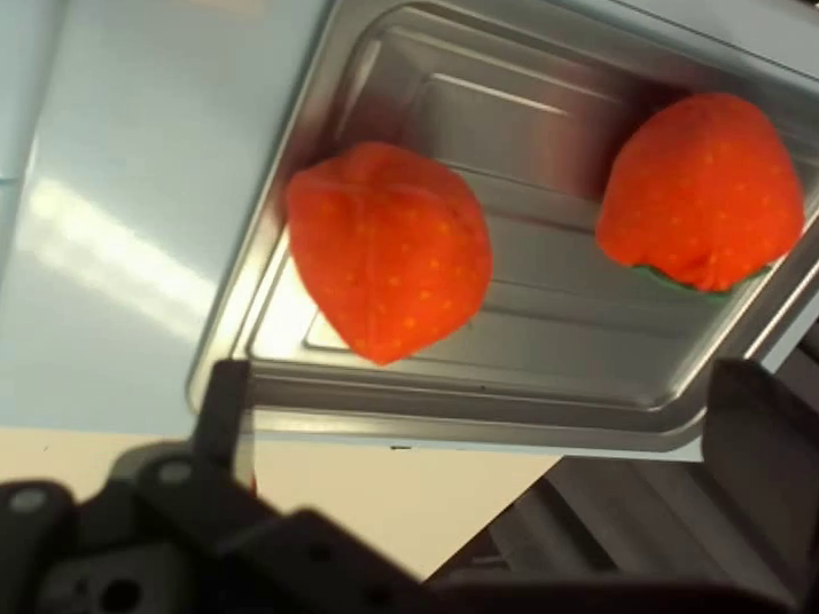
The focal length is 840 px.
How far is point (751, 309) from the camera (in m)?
0.332
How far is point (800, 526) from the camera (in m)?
0.130
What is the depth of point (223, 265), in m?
0.230
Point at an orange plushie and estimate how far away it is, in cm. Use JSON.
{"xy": [388, 229], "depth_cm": 19.8}
